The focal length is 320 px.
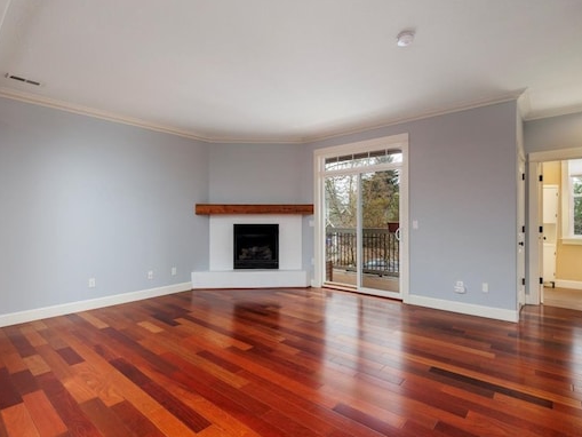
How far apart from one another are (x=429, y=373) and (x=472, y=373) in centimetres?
34

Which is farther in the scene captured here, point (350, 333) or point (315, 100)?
point (315, 100)

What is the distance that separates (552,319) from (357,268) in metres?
2.54

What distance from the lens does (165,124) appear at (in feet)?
16.0

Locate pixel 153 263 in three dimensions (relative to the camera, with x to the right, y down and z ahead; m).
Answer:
(-2.14, 0.71, 4.88)

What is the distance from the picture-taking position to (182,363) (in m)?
2.62

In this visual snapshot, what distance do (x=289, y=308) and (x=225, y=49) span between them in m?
3.13

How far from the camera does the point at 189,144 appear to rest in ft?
17.7

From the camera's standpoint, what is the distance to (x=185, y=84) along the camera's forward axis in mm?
3442

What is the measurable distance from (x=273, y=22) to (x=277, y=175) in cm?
357

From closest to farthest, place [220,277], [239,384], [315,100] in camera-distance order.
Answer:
[239,384] → [315,100] → [220,277]

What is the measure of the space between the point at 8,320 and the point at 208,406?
3.07 meters

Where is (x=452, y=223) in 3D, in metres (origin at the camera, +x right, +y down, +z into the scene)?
(2.12, 0.07, 4.18)

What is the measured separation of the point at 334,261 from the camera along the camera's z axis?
5702mm

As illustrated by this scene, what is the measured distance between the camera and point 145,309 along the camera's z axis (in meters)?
4.18

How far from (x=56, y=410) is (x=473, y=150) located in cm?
480

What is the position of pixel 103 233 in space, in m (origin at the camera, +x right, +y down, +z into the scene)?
(-2.59, 0.22, 4.32)

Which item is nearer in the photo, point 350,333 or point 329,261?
point 350,333

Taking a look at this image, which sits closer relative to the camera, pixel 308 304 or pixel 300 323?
pixel 300 323

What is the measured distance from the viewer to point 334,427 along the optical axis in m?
1.82

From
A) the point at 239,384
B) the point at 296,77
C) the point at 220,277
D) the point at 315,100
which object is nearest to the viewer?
the point at 239,384

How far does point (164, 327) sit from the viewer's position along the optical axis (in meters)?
3.47

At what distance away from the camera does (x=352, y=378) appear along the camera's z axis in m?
2.38
